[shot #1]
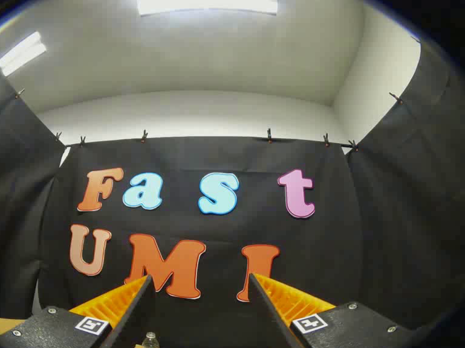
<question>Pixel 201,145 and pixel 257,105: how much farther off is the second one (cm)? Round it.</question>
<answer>134</answer>
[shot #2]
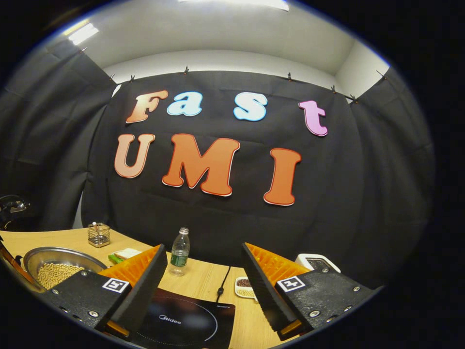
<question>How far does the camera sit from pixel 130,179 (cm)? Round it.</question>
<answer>73</answer>
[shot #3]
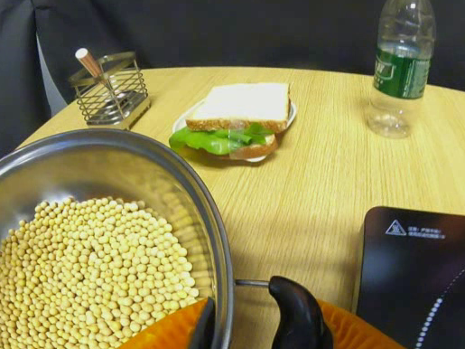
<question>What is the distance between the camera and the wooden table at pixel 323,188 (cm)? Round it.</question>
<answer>27</answer>
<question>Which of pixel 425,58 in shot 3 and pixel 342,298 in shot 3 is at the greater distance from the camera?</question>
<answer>pixel 425,58 in shot 3</answer>
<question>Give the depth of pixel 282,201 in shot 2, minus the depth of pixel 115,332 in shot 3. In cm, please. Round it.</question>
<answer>54</answer>
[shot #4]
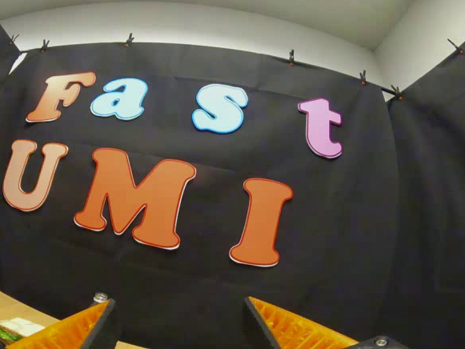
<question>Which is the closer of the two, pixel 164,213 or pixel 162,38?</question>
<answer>pixel 164,213</answer>
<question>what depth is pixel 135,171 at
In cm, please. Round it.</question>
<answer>76</answer>
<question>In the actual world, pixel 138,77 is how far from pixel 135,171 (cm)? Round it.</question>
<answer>47</answer>
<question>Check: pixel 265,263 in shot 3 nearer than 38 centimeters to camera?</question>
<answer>yes</answer>
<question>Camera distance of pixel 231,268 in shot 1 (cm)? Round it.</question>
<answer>71</answer>
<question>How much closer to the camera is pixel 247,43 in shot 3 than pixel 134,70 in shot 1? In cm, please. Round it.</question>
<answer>150</answer>
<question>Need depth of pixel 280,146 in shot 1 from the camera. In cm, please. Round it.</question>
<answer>110</answer>
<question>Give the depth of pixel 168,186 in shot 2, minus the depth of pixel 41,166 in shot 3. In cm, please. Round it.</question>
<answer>50</answer>
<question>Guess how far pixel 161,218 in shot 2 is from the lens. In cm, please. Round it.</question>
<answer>70</answer>
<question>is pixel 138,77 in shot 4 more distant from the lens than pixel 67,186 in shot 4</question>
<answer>yes</answer>
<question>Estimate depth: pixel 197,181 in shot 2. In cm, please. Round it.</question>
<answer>71</answer>
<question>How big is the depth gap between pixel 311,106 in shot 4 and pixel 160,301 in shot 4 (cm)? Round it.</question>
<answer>29</answer>
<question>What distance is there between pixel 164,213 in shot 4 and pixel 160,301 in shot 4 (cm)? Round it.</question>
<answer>31</answer>
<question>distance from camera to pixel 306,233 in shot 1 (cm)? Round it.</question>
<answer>80</answer>
